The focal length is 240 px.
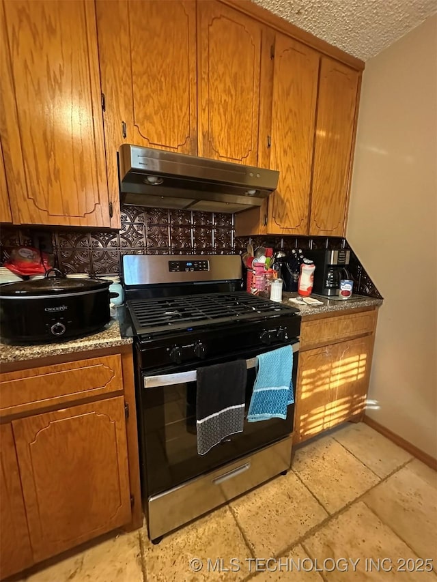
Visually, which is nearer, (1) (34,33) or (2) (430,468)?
(1) (34,33)

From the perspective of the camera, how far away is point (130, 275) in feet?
4.50

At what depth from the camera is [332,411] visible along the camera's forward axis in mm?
1586

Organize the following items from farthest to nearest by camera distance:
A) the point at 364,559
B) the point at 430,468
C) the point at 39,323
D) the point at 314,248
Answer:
the point at 314,248 → the point at 430,468 → the point at 364,559 → the point at 39,323

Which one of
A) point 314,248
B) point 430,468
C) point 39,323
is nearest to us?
point 39,323

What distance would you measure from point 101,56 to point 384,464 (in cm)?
258

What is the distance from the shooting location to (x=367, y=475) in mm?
1400

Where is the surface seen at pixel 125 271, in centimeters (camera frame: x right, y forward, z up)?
(-52, 136, 11)

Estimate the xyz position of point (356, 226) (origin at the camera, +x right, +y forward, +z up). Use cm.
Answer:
(101, 177, 47)

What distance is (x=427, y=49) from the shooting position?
133 cm

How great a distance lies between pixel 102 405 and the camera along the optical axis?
3.00 ft

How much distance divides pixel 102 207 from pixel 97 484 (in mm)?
1165

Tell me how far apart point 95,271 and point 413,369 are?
2036 mm

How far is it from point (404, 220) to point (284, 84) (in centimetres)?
108

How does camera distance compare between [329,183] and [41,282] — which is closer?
[41,282]

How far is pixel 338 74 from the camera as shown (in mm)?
1565

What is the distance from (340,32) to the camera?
139 cm

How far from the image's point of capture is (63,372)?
835mm

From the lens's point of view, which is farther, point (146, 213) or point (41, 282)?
point (146, 213)

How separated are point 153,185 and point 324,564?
1.82 meters

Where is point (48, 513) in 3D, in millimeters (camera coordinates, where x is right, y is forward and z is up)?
(-626, 886, -817)

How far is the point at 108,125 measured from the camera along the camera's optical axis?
42.1 inches

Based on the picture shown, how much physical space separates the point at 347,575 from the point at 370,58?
110 inches
